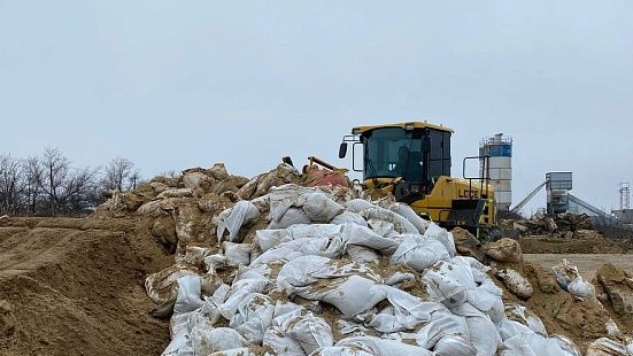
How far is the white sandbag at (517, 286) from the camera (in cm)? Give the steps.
Edges: (499, 268), (529, 298)
Physical size ≈ 40.9 cm
Apparent size = √((529 − 499)² + (298 − 268)²) = 42 px
Focal length ≈ 640 px
Depth = focal length × physical size / apparent size = 640 × 40.9 / 42 = 623.2 cm
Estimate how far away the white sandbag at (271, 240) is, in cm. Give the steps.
Edges: (256, 244), (287, 229)
Physical size ≈ 30.9 cm
Apparent size = √((287 − 256)² + (244 − 229)²) = 34 px
Depth = focal length × physical size / apparent size = 640 × 30.9 / 34 = 581.6 cm
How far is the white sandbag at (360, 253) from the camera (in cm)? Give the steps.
Edges: (345, 251), (379, 257)
Physical size ≈ 28.0 cm
Apparent size = √((379 − 345)² + (257 − 251)²) = 35 px
Depth = focal length × physical size / apparent size = 640 × 28.0 / 35 = 512.0 cm
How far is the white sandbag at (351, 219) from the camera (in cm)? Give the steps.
Edges: (329, 222), (368, 226)
Physical size ≈ 35.3 cm
Apparent size = √((368 − 329)² + (226 − 222)²) = 39 px
Depth = focal length × physical size / apparent size = 640 × 35.3 / 39 = 579.3 cm
